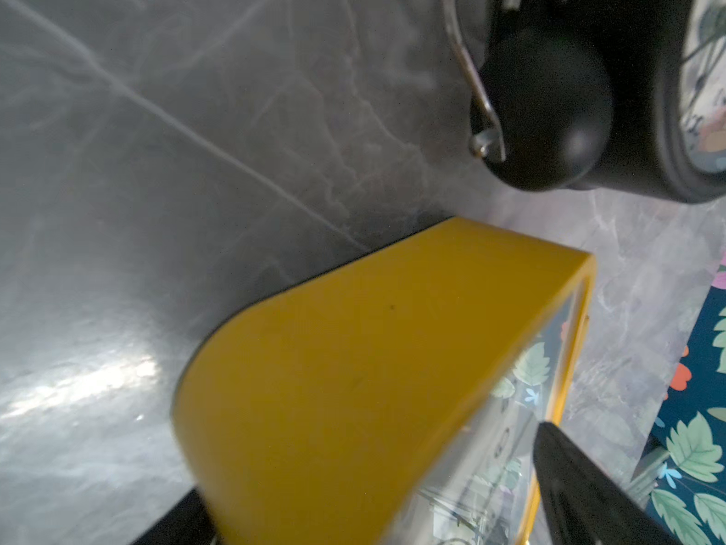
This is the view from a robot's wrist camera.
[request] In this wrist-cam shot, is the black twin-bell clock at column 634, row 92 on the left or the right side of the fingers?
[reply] Right
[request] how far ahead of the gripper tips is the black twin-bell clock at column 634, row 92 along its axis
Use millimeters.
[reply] 11 millimeters
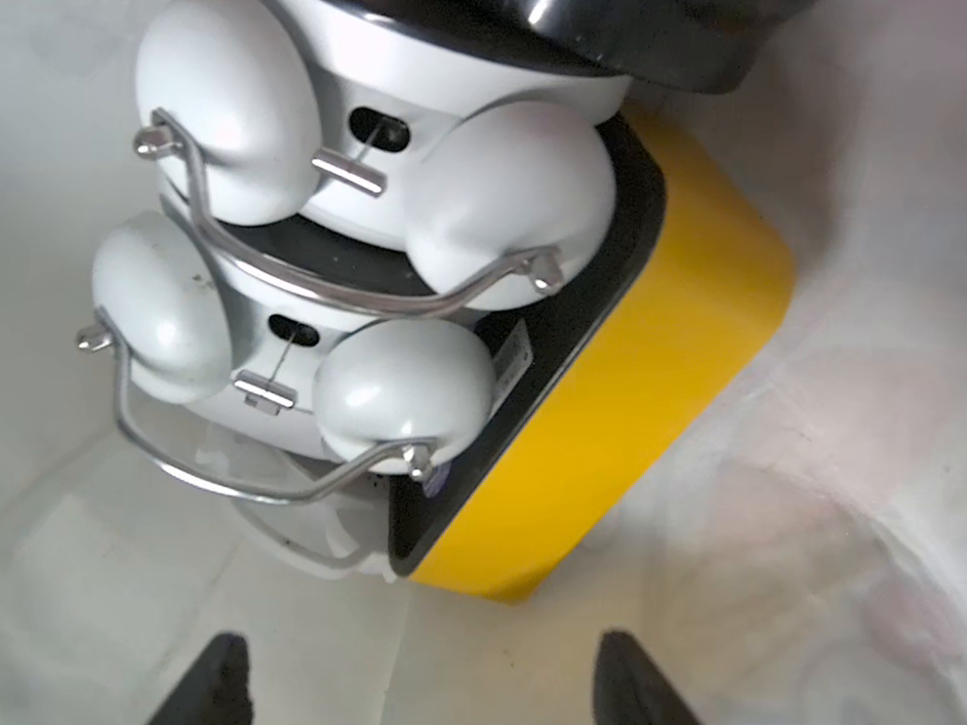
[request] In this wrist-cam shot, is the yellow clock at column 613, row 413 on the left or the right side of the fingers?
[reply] Right
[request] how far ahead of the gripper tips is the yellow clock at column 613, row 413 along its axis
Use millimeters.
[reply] 57 millimeters
